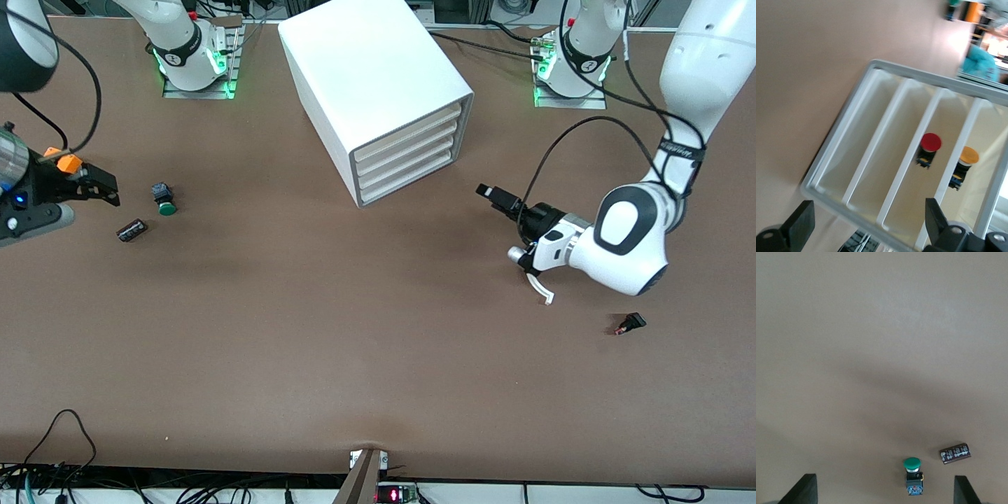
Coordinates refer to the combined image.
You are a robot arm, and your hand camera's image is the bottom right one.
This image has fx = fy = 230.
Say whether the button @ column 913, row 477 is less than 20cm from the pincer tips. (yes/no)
No.

